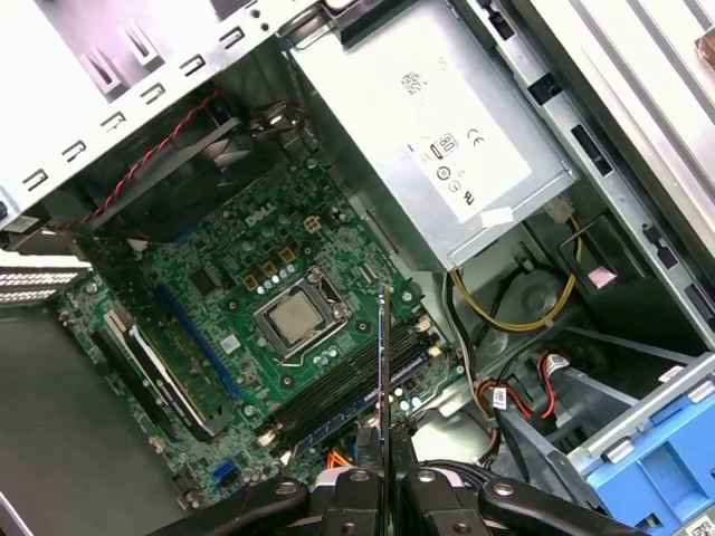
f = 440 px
**Question:** The spot at (101, 438) — depth?
A) 31.6 cm B) 50.9 cm C) 19.6 cm D) 12.2 cm
**Answer:** A) 31.6 cm

**Question:** The spot at (72, 303) — depth?
A) 35.6 cm B) 77.1 cm
**Answer:** A) 35.6 cm

**Question:** The spot at (515, 124) — depth?
A) 21.3 cm B) 42.5 cm
**Answer:** A) 21.3 cm

**Question:** The spot at (205, 182) — depth?
A) 52.7 cm B) 36.8 cm C) 25.6 cm D) 17.9 cm
**Answer:** C) 25.6 cm

**Question:** The spot at (620, 275) — depth?
A) 21.6 cm B) 37.5 cm C) 65.1 cm D) 112.9 cm
**Answer:** A) 21.6 cm

